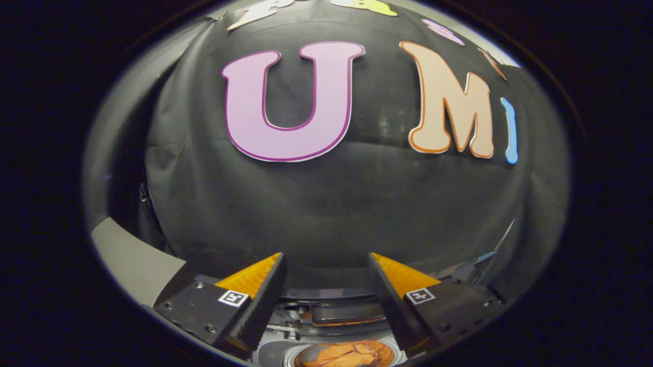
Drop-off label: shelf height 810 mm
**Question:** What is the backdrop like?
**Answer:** It is a dark, slightly wrinkled sheet that looks like black fabric.

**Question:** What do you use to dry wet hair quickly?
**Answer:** A hair dryer

**Question:** Does the surface at [312, 254] sit beyond the 60 cm mark from the camera? True or false?
**Answer:** false

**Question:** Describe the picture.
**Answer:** A fisheye view shows colorful cutout letters on a dark backdrop, with two gripper fingers near the bottom.

**Question:** which is deeper the surface at [408, 290] or the surface at [407, 101]
**Answer:** the surface at [407, 101]

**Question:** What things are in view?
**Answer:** Colorful cutout letters, dark backdrop, gripper fingers, small square markers

**Question:** Give the depth of the surface at [422, 86] relative to the camera.
**Answer:** roughly 20.7 cm

**Question:** Along the viewing direction, how far away is the point located at [327, 203]?
**Answer:** roughly 34.3 cm

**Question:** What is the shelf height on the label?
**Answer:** 810 mm

